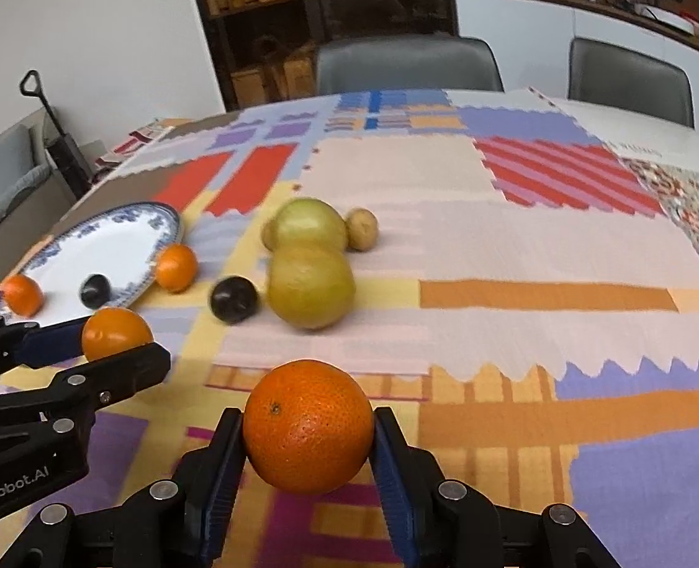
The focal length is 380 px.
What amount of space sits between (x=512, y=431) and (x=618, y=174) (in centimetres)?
35.4

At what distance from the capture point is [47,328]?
5.27 inches

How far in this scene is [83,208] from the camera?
43.2cm

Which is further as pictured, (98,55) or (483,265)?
(98,55)

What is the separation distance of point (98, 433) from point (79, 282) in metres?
0.176

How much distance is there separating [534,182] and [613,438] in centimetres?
25.6

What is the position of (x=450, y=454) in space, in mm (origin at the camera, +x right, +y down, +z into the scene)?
(46, 73, 152)

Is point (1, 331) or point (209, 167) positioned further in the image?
point (209, 167)

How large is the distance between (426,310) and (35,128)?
7.684 ft

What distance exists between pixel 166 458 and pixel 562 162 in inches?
17.52

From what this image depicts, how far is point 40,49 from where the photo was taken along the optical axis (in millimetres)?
1234

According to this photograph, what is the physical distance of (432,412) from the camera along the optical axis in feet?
0.554

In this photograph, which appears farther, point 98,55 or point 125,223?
point 98,55

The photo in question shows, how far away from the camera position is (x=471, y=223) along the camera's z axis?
0.925 ft

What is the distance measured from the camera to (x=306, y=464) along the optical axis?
0.300ft

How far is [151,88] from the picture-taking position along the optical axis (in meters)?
1.467

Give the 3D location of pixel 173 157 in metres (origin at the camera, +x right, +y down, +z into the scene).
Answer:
(-0.258, -0.195, 0.512)

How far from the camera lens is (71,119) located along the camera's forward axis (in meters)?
1.538

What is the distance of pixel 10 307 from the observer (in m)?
0.237

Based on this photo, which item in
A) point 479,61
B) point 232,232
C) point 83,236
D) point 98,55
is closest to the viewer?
point 232,232

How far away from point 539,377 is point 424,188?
205 mm

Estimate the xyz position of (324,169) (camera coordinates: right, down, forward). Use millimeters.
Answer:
(-24, -119, 385)

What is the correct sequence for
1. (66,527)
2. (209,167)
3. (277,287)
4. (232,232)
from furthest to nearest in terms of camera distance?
(209,167) > (232,232) > (277,287) > (66,527)
